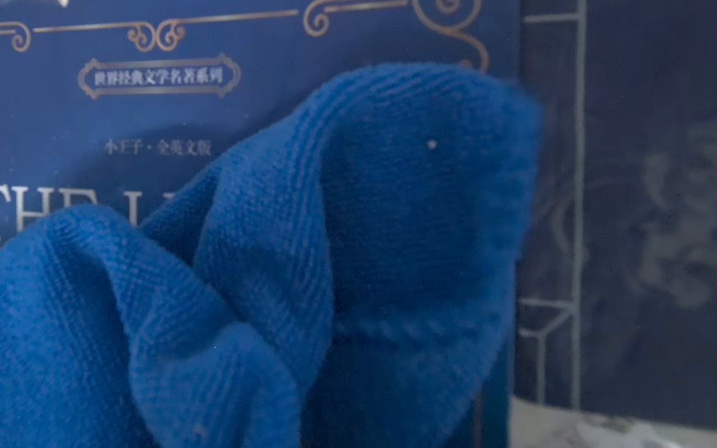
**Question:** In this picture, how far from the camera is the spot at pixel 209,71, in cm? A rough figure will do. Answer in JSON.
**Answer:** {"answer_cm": 9}

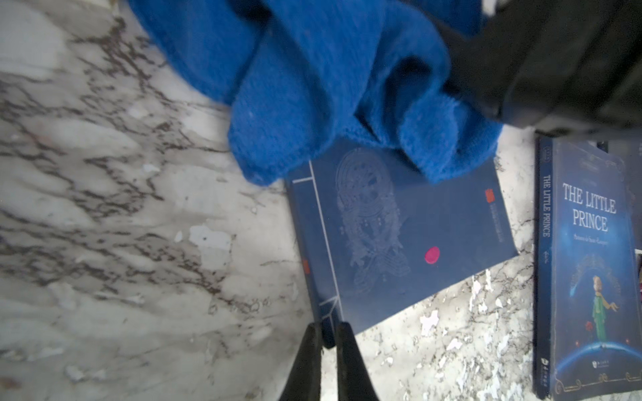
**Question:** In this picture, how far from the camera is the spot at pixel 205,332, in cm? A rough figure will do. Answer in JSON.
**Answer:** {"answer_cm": 8}

